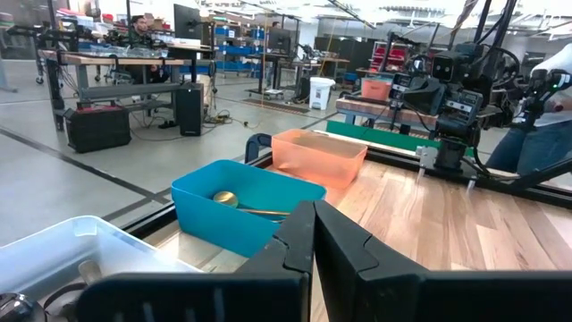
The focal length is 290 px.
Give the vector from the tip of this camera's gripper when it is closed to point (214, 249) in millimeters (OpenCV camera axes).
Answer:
(-102, 89, 254)

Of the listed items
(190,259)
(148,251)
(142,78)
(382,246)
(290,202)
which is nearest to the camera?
(382,246)

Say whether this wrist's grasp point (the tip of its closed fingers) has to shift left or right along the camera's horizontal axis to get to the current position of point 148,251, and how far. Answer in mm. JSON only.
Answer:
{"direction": "left", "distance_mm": 134}

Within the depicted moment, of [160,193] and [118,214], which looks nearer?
[118,214]

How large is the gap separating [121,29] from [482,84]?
4.063 metres

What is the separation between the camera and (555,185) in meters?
0.665

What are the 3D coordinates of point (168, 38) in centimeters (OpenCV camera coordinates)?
(-151.5, -159.4, 365.2)

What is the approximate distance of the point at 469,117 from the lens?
49.7 cm

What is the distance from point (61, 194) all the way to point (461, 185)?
2398mm

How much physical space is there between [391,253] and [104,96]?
11.812 feet

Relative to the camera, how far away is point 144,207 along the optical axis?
1.965m

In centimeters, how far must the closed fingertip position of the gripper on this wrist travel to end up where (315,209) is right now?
1.6

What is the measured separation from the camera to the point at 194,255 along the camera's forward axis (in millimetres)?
351

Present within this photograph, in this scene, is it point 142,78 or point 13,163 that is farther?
point 142,78

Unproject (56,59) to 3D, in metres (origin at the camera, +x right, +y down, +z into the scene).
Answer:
(-2.303, -1.038, 2.856)

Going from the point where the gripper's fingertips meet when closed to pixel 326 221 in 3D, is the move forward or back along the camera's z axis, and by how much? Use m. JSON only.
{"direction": "back", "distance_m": 0.025}

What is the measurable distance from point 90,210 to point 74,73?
6.608 feet

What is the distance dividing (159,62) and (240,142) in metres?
1.329

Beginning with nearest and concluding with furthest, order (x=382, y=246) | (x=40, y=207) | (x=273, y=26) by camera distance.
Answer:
1. (x=382, y=246)
2. (x=40, y=207)
3. (x=273, y=26)

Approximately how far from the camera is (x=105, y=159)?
102.75 inches

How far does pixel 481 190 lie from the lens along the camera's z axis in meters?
0.636

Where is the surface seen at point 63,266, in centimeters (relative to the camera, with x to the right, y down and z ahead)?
(-21.6, 9.9, 27.6)

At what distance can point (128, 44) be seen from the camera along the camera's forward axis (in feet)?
11.235

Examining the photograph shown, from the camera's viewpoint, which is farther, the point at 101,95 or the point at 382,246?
the point at 101,95

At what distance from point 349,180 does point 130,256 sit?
0.415 metres

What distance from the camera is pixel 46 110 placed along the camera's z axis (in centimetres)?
373.4

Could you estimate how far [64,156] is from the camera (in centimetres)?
256.7
